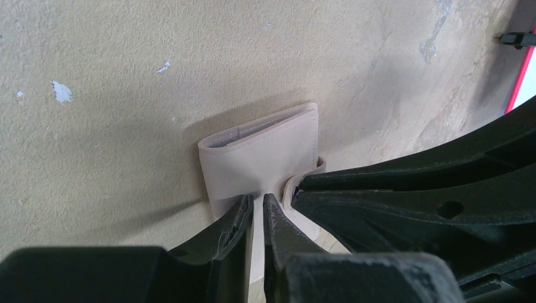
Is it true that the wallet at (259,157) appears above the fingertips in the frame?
Yes.
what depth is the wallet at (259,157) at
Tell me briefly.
5.7 inches, roughly.
